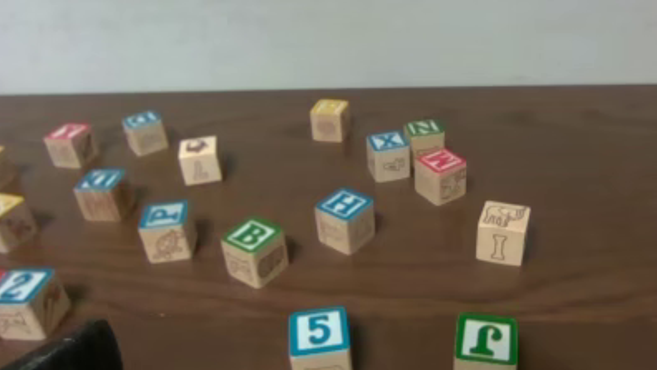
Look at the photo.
Q1. If the hand sits mid-frame, which side of it, left or right, has less room to spare because of the cream fish block @ [0, 223]?
a: right
b: left
A1. b

Q2. Which way should the wrist camera pan, right or left, to bring the cream fish block @ [0, 223] to the middle of the image?
a: right
b: left
A2. b

